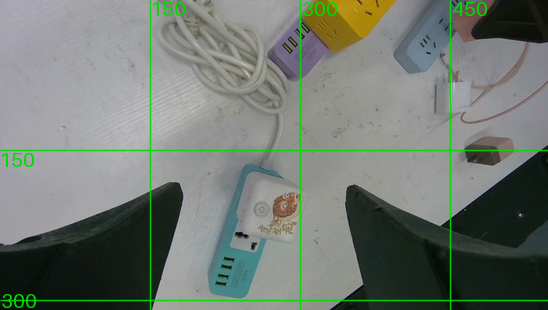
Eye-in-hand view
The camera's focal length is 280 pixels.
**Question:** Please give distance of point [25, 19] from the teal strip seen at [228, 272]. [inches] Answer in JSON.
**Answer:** {"result_in": 13.2}

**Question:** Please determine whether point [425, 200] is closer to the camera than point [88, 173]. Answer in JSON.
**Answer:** {"result": false}

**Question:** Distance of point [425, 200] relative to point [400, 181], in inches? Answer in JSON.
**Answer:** {"result_in": 2.4}

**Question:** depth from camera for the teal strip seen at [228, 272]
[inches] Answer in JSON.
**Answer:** {"result_in": 13.0}

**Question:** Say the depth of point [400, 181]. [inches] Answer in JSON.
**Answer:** {"result_in": 16.2}

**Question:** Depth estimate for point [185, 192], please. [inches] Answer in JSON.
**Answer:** {"result_in": 13.2}

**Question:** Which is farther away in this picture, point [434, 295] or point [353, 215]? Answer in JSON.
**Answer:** {"result": "point [353, 215]"}

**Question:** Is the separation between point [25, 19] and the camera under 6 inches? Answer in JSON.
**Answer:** {"result": false}

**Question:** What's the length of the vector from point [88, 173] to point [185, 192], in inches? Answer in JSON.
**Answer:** {"result_in": 4.2}

